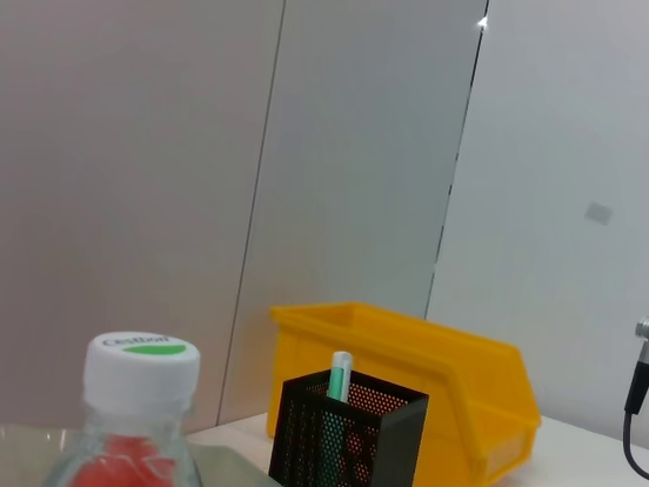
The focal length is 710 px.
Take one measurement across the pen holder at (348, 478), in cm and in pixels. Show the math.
True size ~ 9.7 cm
Edges: (271, 453), (412, 479)
Apparent size = sqrt((412 - 271)**2 + (479 - 453)**2) = 143 px
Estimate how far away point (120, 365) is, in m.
0.20
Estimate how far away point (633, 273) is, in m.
0.90
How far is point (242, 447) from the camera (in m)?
0.63
